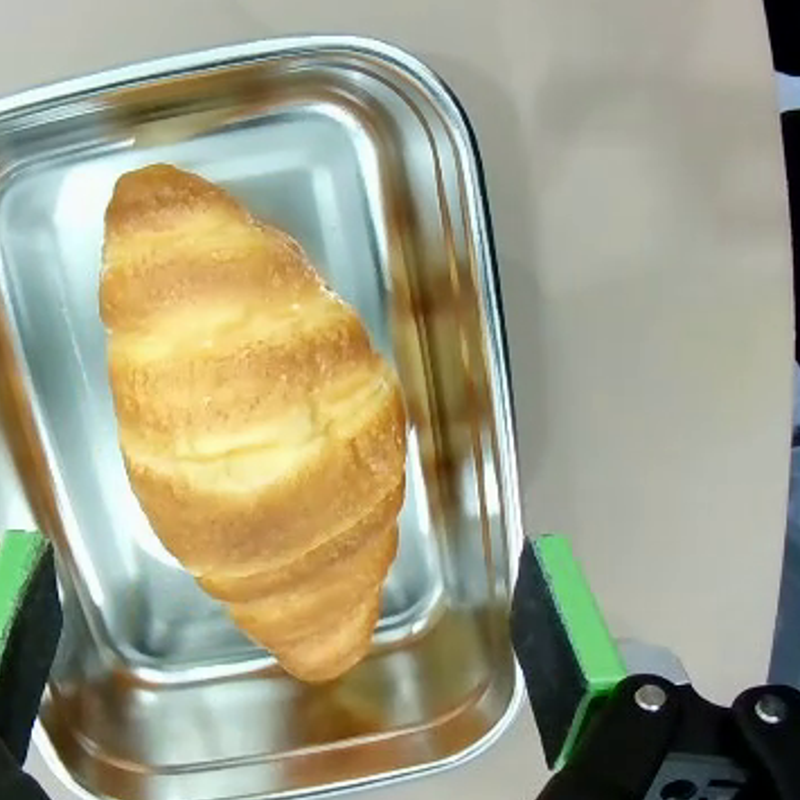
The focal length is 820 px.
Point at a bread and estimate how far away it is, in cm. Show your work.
Position in the image: (255, 395)
Endpoints: (120, 442), (400, 396)
Size in pixels = sqrt((400 - 120)^2 + (442 - 396)^2) = 284 px
Physical size: about 6.5 cm
Depth = focal length * physical size / size in pixels = 820 * 6.5 / 284 = 18.8 cm
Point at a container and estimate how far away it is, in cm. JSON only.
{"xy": [341, 140], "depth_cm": 20.1}
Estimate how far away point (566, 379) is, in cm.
22.6
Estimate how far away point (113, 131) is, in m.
0.194
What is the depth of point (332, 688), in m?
0.226
